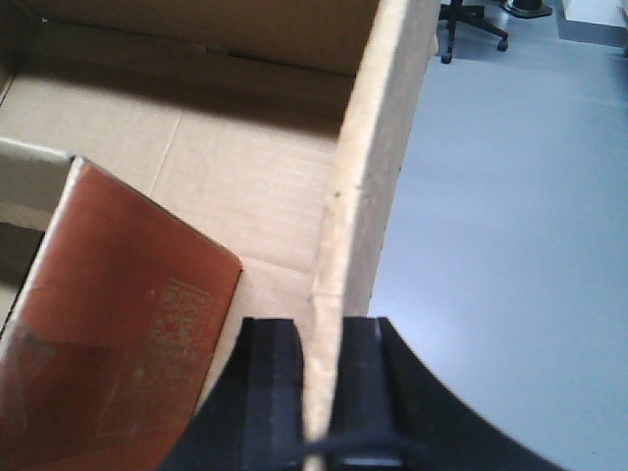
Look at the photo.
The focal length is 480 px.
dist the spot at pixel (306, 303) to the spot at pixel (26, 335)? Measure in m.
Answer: 0.147
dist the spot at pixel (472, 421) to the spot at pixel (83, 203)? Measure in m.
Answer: 0.152
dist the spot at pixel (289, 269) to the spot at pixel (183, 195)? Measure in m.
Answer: 0.083
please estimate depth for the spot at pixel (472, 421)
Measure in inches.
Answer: 3.0
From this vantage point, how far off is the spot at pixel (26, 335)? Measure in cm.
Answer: 16.2
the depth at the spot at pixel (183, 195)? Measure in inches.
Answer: 12.0
